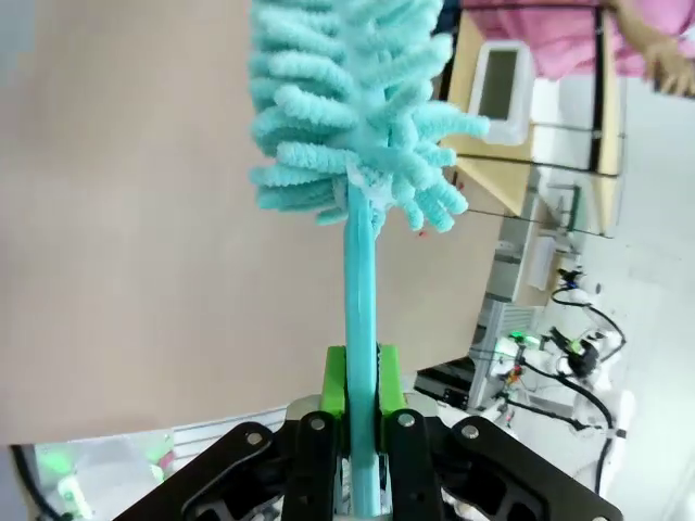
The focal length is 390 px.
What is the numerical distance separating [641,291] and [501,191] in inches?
133.03

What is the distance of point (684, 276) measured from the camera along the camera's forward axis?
2.637 meters

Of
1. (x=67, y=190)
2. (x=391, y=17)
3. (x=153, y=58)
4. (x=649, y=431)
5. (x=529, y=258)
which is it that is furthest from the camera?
(x=649, y=431)

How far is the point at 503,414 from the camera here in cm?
251.0

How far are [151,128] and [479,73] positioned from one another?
0.396 m

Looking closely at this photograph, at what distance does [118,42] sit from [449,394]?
2.258 metres

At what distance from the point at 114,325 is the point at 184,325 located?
83 millimetres

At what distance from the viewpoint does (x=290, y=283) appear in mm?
520

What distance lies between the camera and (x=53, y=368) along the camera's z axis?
291 mm

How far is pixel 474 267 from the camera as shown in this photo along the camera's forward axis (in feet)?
3.396

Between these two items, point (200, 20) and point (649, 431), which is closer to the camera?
point (200, 20)

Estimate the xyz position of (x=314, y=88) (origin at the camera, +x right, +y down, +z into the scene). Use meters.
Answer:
(-0.011, -0.058, 0.119)

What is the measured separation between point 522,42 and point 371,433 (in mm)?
498

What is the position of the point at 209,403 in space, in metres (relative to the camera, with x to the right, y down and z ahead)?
(-0.173, 0.171, 0.449)

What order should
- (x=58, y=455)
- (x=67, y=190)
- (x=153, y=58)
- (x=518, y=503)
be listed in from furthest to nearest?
(x=58, y=455)
(x=153, y=58)
(x=67, y=190)
(x=518, y=503)

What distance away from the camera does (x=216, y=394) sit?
1.499ft

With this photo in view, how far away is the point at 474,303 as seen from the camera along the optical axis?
1100 mm

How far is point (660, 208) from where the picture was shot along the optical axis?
2.811 meters

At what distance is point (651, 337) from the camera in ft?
9.243

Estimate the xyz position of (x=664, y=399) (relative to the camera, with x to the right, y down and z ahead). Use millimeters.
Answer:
(2915, 1237, 2647)

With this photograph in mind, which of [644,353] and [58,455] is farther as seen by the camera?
[644,353]

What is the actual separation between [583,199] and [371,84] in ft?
7.926
